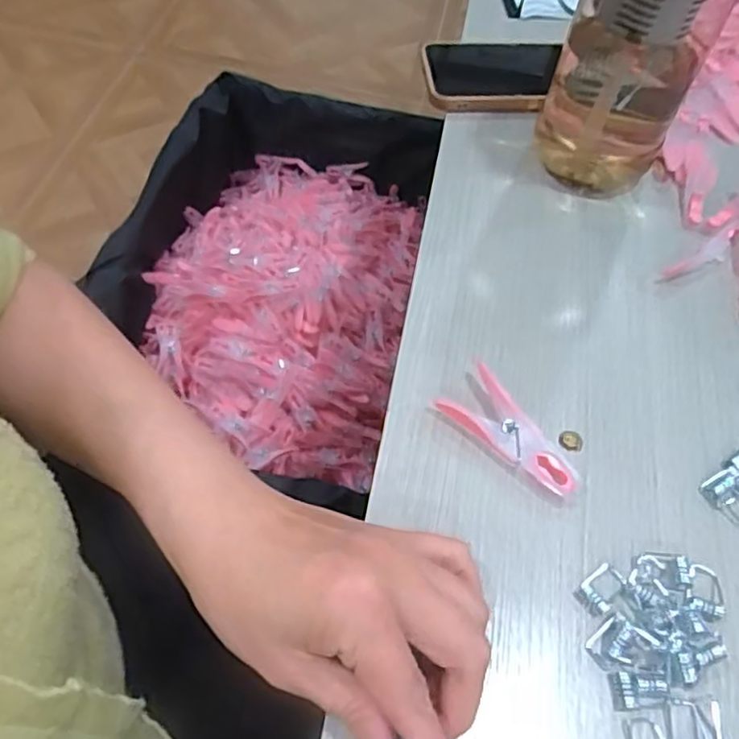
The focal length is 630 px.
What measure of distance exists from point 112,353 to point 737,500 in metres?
0.32

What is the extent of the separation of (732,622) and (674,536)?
4.1 cm

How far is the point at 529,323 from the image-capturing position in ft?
1.24

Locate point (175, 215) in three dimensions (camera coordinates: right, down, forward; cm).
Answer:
(-27.8, -22.1, 91.0)

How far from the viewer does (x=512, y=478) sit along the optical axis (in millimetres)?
312

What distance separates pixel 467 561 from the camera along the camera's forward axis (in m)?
0.27

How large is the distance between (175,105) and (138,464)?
151.4 cm

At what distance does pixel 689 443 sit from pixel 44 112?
180.7 cm

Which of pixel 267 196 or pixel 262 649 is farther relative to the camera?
pixel 267 196

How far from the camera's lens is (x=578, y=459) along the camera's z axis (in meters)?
0.32

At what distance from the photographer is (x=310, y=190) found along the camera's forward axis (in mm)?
1053

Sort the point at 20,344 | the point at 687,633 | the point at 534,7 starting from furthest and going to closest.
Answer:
the point at 534,7 → the point at 20,344 → the point at 687,633

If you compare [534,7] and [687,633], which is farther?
[534,7]

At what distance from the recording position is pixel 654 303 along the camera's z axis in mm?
380

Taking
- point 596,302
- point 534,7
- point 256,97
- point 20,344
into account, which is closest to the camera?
point 20,344

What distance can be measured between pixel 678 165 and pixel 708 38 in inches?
3.39

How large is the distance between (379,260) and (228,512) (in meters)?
0.75

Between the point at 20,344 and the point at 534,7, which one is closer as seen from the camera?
the point at 20,344

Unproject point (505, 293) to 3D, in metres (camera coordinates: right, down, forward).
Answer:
(0.084, -0.047, 0.392)

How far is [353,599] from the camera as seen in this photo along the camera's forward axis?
217 mm

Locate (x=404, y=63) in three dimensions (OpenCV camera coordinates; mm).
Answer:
(90, -788, 1638)

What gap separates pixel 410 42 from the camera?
1844 mm

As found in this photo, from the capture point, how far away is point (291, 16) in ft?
6.03
